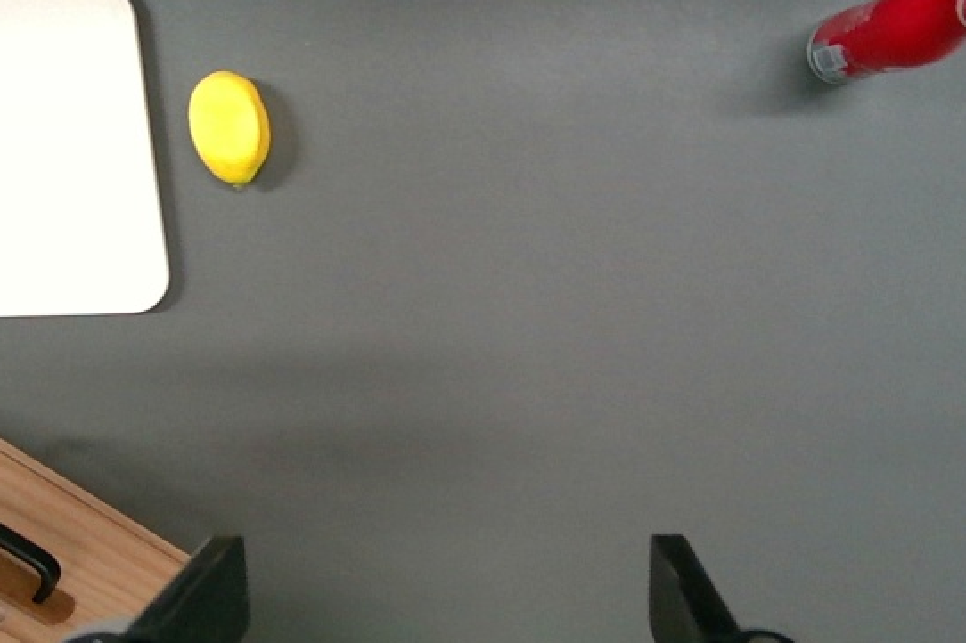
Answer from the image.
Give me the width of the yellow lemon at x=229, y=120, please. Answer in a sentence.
It's about 5.9cm across.
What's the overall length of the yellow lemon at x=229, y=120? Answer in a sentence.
I'd put the yellow lemon at x=229, y=120 at 8.5cm.
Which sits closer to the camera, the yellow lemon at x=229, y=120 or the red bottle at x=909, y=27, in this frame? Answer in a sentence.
The red bottle is the nearer one.
